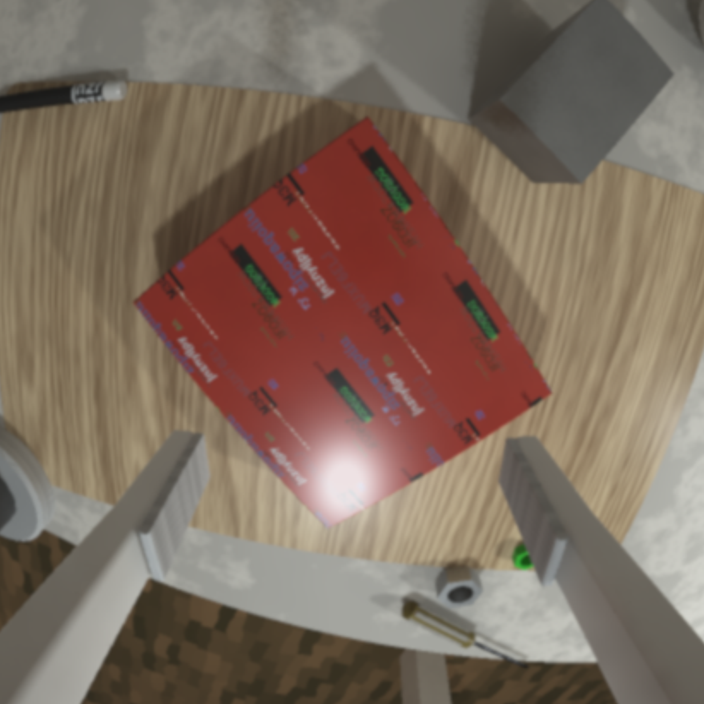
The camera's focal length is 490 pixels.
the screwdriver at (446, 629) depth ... 296 millimetres.
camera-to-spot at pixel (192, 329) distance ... 206 millimetres.
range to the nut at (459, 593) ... 293 millimetres.
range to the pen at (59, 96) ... 193 millimetres.
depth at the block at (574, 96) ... 146 millimetres.
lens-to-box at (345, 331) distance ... 204 millimetres.
